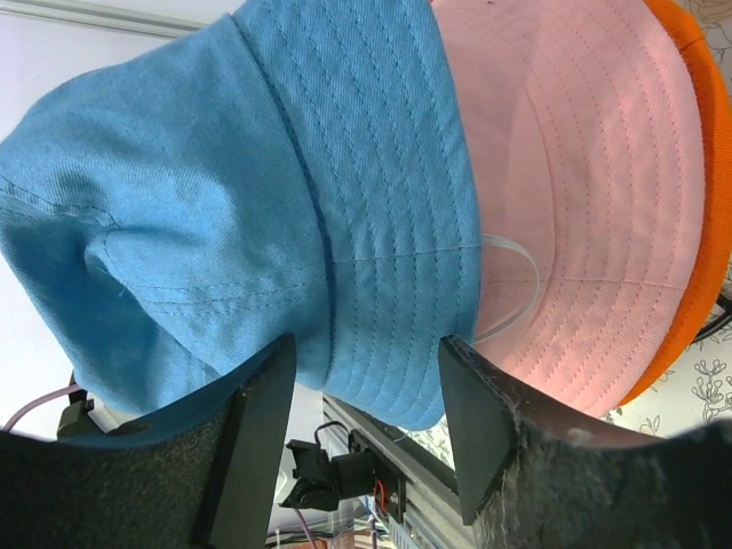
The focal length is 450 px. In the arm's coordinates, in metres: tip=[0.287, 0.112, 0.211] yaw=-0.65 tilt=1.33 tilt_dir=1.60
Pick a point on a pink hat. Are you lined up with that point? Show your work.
Pink hat: at (596, 119)
Going straight down, the gripper lands at: (368, 335)
Offset right in the image ≈ 0.025 m
Offset up in the image ≈ 0.073 m
Image right, in the arm's axes = (cos(yaw), sin(yaw)) = (cos(-0.65), sin(-0.65)) = (0.796, -0.605)
Image up, in the arm's axes = (-sin(yaw), cos(yaw)) = (0.605, 0.796)
Move = offset right * image right + offset up * image up = 0.025 * (0.796, -0.605) + 0.073 * (0.605, 0.796) = (0.064, 0.043) m
New position = tip + move = (0.287, 0.112) + (0.064, 0.043) = (0.351, 0.155) m
Distance to move = sqrt(0.064^2 + 0.043^2) = 0.077 m
Lined up (within 0.02 m)? 0.077 >= 0.02, so no
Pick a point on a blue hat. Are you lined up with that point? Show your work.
Blue hat: at (237, 188)
Going straight down, the gripper lands at: (368, 335)
Offset right in the image ≈ 0.022 m (as if seen from straight overhead; perspective puts the point's pixel left of the landing spot)
Offset up in the image ≈ 0.043 m
Image right, in the arm's axes = (cos(yaw), sin(yaw)) = (cos(-0.65), sin(-0.65)) = (0.796, -0.605)
Image up, in the arm's axes = (-sin(yaw), cos(yaw)) = (0.605, 0.796)
Move = offset right * image right + offset up * image up = 0.022 * (0.796, -0.605) + 0.043 * (0.605, 0.796) = (0.044, 0.021) m
New position = tip + move = (0.287, 0.112) + (0.044, 0.021) = (0.331, 0.133) m
Distance to move = sqrt(0.044^2 + 0.021^2) = 0.049 m
Lined up (within 0.02 m)? 0.049 >= 0.02, so no
